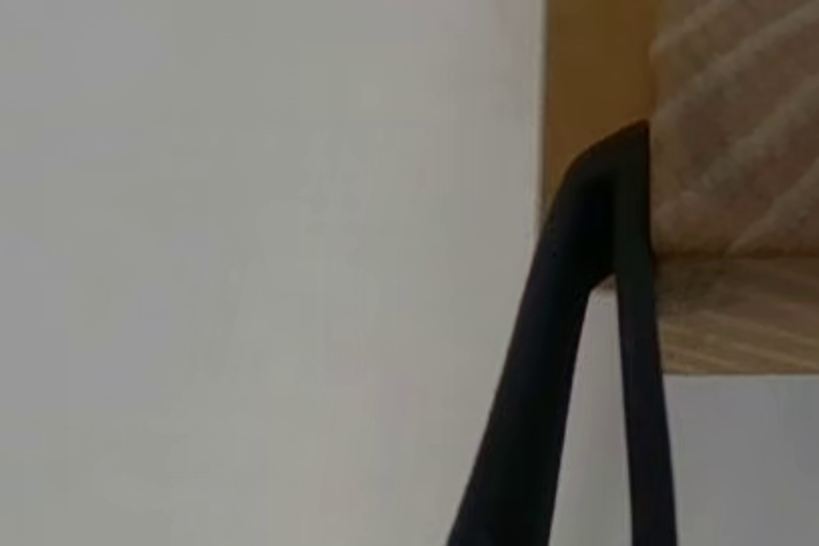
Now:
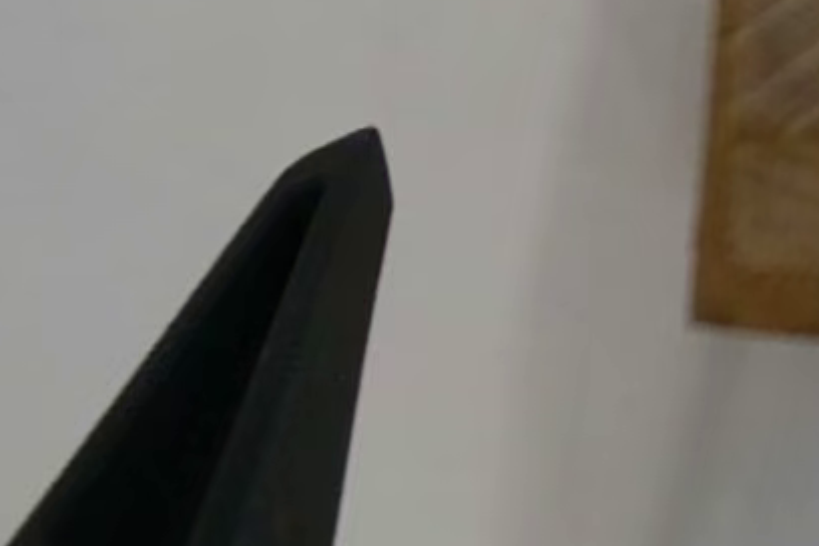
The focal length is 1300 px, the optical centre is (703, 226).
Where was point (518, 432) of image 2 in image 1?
[365, 401]
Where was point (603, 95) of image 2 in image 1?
[437, 27]
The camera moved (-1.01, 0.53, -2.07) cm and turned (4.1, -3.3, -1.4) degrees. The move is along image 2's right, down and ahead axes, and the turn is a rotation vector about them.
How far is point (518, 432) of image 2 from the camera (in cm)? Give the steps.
Match in image 1: (365, 401)
Lens distortion: small
Corrected for the turn = (365, 401) rotated by (-4.1, 3.3, 1.4) degrees = (435, 486)
Shift in x = 435 - 518 = -83 px
Pixels from centre = 435 - 703 = -268 px
Depth = (focal length * move right - pixels from centre * move ahead) / shift = (1300 * (-1.01) - (-268) * (-2.07)) / (-83) = (-1313 - 554.76) / (-83) = -1867.76 / (-83) = 22.5 cm
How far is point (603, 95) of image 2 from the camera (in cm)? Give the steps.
Match in image 1: (437, 27)
Lens distortion: small
Corrected for the turn = (437, 27) rotated by (-4.1, 3.3, 1.4) degrees = (520, 117)
Shift in x = 520 - 603 = -83 px
Pixels from centre = 520 - 703 = -183 px
Depth = (focal length * move right - pixels from centre * move ahead) / shift = (1300 * (-1.01) - (-183) * (-2.07)) / (-83) = (-1313 - 378.81) / (-83) = -1691.81 / (-83) = 20.4 cm
